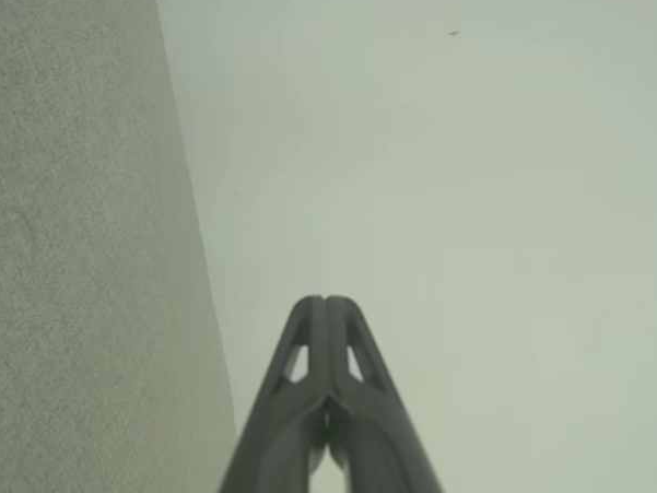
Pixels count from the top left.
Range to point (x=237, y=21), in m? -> About 0.487m.
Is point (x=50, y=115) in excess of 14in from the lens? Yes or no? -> No.
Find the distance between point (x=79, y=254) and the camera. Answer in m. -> About 0.247m.
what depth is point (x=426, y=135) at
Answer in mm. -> About 508mm.
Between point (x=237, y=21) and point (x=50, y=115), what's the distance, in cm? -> About 29.7cm.
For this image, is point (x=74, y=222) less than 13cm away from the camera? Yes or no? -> No.
